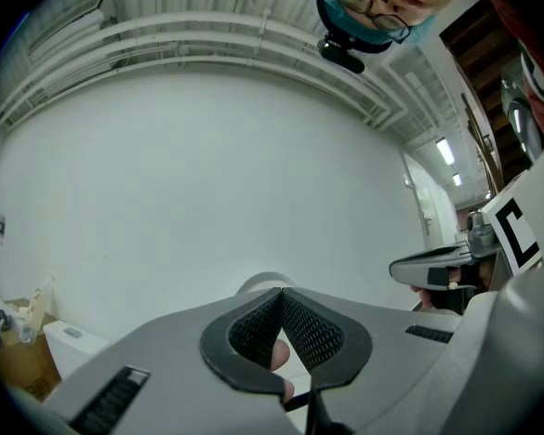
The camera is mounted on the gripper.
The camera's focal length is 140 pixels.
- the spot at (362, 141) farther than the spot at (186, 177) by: 55.6 centimeters
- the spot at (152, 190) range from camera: 51.9 centimeters
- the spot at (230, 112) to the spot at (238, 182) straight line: 51.8 centimeters
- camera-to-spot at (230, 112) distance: 75.3 centimeters
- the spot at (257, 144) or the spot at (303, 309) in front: the spot at (303, 309)
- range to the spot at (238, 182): 64.7 centimeters
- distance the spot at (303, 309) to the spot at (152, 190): 73.6 centimeters
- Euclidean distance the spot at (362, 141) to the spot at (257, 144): 109.4 centimeters
